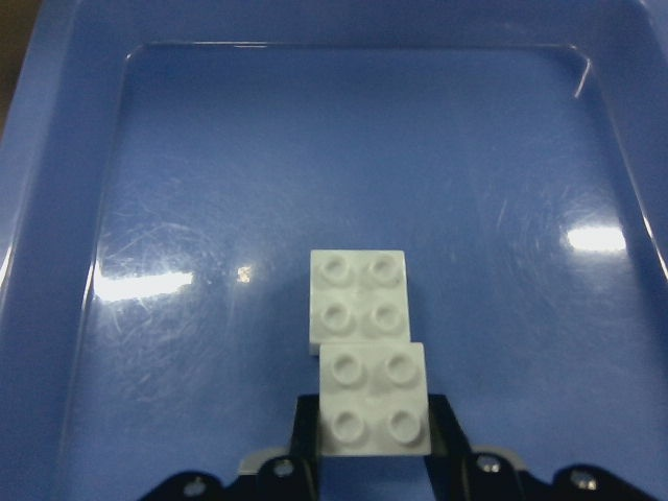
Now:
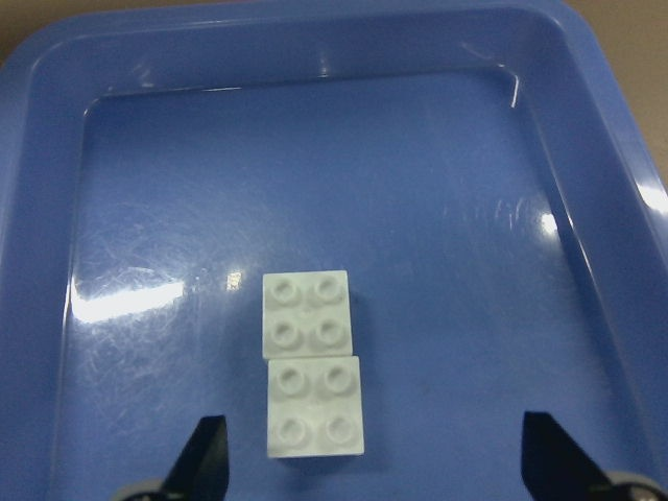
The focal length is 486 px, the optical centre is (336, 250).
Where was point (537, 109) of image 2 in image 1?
[608, 95]
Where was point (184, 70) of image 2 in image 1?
[235, 22]
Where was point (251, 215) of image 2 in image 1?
[297, 179]
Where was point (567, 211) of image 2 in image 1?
[641, 207]
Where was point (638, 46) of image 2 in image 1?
out of view
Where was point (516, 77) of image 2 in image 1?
[588, 60]
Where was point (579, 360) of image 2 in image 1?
[648, 365]
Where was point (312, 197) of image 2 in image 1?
[364, 166]
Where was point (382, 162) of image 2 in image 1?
[441, 136]
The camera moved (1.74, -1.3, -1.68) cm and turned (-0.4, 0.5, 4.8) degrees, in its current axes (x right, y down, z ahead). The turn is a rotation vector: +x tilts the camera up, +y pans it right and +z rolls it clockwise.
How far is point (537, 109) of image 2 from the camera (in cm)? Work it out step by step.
Same point in image 1: (608, 95)
Lens distortion: small
With the camera's turn undone = (608, 95) rotated by (0.4, -0.5, -4.8) degrees = (589, 70)
Parallax in x = 589 − 537 = 52 px
Pixels from centre = 589 − 336 = 253 px
Depth = (focal length × move right − pixels from centre × move ahead) / parallax = (486 × 1.74 − 253 × (-1.68)) / 52 = (845.64 − (-425.04)) / 52 = 1270.68 / 52 = 24.4 cm
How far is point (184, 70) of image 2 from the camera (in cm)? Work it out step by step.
Same point in image 1: (235, 22)
Lens distortion: small
With the camera's turn undone = (235, 22) rotated by (0.4, -0.5, -4.8) degrees = (211, 27)
Parallax in y = 27 − 70 = -43 px
Pixels from centre = 27 − 250 = -223 px
Depth = (focal length × move down − pixels from centre × move ahead) / parallax = (486 × (-1.3) − (-223) × (-1.68)) / (-43) = (-631.8 − 374.64) / (-43) = -1006.44 / (-43) = 23.4 cm
